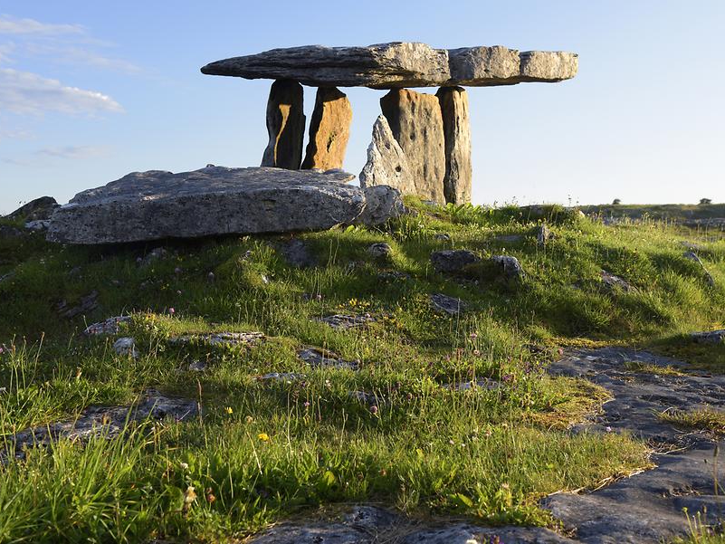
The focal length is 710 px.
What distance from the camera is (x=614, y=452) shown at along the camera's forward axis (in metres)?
5.81

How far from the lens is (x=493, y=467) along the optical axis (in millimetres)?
5110

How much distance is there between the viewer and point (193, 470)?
4.65 m

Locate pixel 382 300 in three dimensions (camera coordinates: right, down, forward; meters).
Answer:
(0.33, 0.46, 11.58)

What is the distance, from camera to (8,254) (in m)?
16.5

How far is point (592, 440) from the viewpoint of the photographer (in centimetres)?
605

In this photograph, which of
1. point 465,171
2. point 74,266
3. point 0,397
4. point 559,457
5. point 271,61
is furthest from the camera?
point 465,171

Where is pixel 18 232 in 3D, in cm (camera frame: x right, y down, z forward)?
(-851, -99, 1754)

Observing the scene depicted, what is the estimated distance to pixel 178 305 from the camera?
36.9 ft

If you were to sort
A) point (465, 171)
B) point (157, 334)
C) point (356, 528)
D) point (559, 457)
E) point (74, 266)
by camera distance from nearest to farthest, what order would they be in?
point (356, 528)
point (559, 457)
point (157, 334)
point (74, 266)
point (465, 171)

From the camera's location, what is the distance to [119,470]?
14.6ft

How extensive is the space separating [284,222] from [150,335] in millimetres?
5078

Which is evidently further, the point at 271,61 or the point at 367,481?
the point at 271,61

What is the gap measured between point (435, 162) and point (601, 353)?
12479 millimetres

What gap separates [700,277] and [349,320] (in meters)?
7.81

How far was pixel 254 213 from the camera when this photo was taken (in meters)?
13.4

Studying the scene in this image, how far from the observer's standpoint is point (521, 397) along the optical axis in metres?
7.40

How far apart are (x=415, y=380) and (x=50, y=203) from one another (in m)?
16.9

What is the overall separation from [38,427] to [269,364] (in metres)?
2.78

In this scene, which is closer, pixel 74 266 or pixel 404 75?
pixel 74 266

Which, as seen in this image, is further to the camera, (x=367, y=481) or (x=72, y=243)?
(x=72, y=243)

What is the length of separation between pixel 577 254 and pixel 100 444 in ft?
37.5

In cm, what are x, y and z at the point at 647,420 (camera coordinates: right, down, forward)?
(293, 153, 727)
